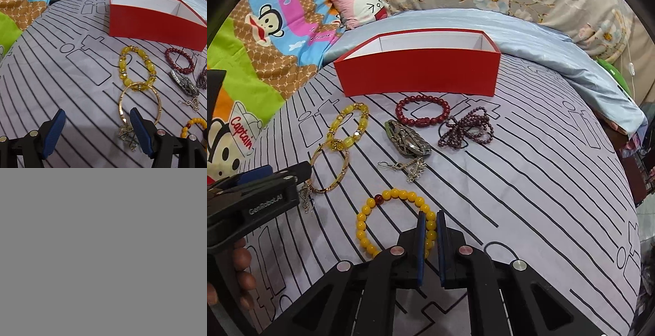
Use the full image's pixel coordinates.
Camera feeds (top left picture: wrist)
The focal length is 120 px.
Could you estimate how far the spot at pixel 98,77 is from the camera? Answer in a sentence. From where the picture was taken, the spot at pixel 98,77 is about 6.2 in away.
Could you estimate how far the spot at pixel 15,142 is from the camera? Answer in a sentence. From where the picture was taken, the spot at pixel 15,142 is about 2.4 in away.
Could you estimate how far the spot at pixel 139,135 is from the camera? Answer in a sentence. From where the picture was taken, the spot at pixel 139,135 is about 3.4 in away.
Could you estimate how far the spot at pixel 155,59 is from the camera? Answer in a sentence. From where the picture was taken, the spot at pixel 155,59 is about 7.0 in away.
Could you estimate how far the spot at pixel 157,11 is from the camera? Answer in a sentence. From where the picture was taken, the spot at pixel 157,11 is about 5.7 in away.
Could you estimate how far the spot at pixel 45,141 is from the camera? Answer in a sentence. From where the picture was taken, the spot at pixel 45,141 is about 2.6 in away.
